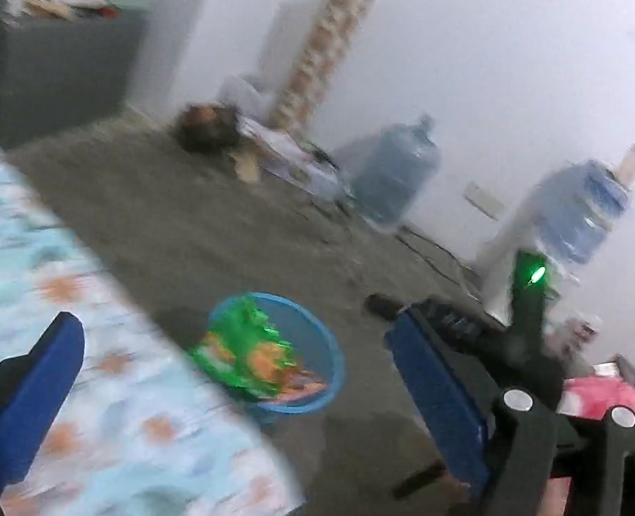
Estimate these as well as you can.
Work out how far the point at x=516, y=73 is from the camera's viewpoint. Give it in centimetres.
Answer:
That's 149.5 cm.
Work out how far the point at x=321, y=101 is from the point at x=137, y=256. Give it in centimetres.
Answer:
approx 117.6 cm
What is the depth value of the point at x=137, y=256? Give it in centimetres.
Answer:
I'd say 101.6 cm.
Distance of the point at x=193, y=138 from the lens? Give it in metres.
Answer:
I'd say 1.467 m.
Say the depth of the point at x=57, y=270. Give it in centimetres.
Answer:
It's roughly 29.7 cm from the lens.
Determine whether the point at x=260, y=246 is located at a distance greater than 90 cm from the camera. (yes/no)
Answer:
yes
